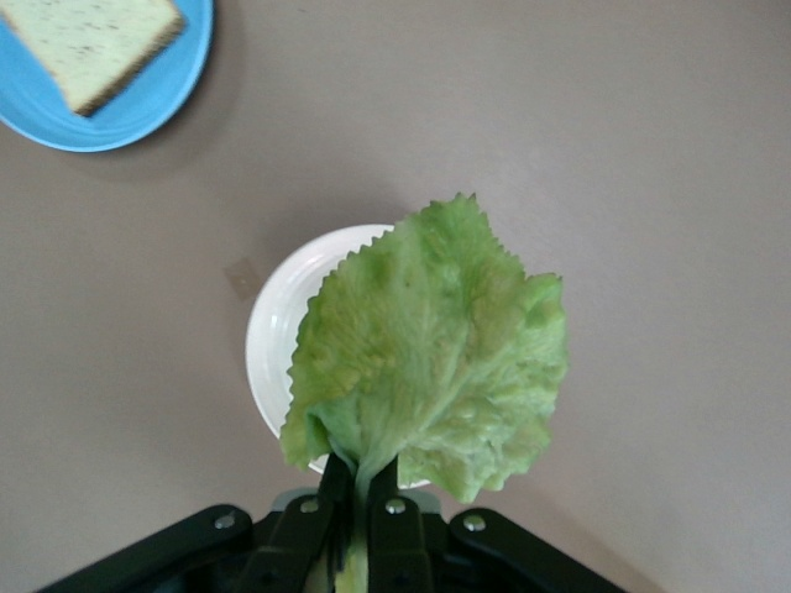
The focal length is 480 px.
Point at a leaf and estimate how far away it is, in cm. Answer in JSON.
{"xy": [431, 347], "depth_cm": 14.6}
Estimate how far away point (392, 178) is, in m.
0.354
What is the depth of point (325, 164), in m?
0.356
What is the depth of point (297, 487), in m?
0.408
